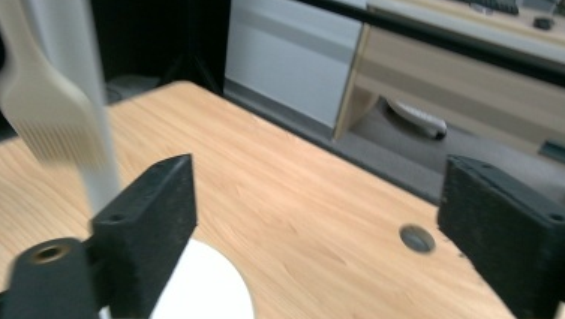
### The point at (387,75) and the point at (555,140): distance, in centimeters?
~66 centimeters

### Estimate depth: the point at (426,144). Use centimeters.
The point at (426,144) sits about 177 centimeters away.

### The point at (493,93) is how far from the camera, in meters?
Its depth is about 1.20 meters.

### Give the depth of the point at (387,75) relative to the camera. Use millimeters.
Its depth is about 1398 millimeters.

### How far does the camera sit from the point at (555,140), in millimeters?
1156 millimeters from the camera.

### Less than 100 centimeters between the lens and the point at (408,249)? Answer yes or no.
yes

